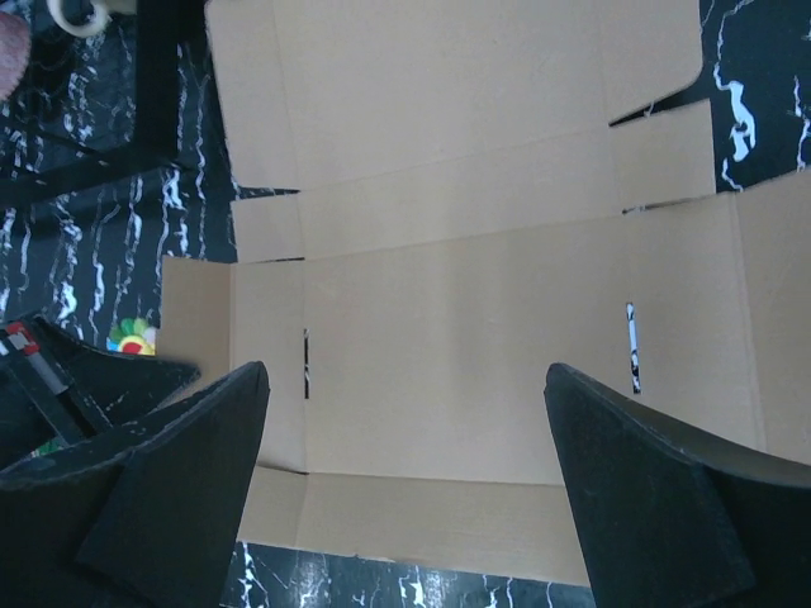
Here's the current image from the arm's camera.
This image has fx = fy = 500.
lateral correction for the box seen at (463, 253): 4.2 centimetres to the right
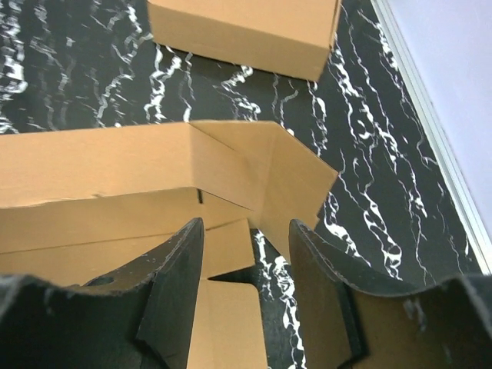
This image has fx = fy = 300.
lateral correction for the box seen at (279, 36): 4.4 centimetres to the right
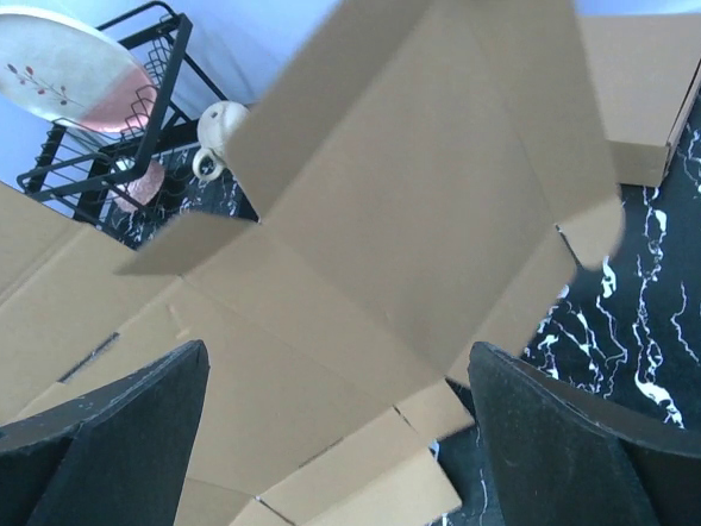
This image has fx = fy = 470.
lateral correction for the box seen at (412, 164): 4.9 centimetres to the right
